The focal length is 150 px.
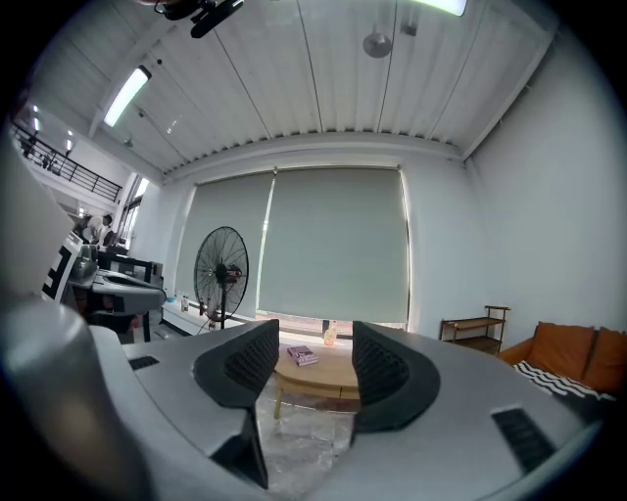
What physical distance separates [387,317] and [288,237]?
1477 millimetres

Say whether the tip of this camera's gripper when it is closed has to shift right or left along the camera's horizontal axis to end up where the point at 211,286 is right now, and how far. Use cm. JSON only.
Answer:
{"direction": "left", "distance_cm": 96.5}

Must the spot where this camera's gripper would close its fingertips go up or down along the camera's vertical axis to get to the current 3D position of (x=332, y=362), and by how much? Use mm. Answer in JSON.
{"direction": "down", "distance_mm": 805}

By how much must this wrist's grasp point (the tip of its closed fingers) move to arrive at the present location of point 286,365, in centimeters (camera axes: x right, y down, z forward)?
(-19.6, 75.5, 75.3)

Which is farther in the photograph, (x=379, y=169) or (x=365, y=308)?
(x=379, y=169)

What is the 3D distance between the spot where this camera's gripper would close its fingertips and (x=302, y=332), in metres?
1.78

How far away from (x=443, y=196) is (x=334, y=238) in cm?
144.6

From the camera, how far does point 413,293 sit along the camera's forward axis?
4.548ft

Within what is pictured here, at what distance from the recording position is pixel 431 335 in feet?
3.78

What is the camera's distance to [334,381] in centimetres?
72.0

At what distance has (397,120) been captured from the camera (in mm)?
1337

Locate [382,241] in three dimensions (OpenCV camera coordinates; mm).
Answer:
(770, -93, 1616)

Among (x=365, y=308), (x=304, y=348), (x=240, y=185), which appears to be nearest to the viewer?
(x=304, y=348)

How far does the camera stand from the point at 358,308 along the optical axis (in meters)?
1.52

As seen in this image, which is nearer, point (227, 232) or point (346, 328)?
point (227, 232)

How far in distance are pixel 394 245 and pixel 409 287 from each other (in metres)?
0.51

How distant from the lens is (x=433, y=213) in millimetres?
1380

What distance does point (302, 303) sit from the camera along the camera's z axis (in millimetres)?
1611

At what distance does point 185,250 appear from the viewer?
6.683 ft

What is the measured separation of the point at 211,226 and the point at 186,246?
0.64 m

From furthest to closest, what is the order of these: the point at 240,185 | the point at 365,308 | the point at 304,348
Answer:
the point at 240,185
the point at 365,308
the point at 304,348

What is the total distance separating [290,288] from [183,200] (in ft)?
8.74

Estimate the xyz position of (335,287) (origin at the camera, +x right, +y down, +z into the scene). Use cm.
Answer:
(21.9, 42.0, 159.5)

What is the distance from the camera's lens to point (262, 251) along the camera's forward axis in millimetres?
1799

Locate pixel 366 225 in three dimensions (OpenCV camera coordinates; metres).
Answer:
(0.602, -0.280, 1.675)

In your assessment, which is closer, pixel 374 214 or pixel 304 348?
pixel 304 348

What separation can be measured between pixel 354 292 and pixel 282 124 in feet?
7.46
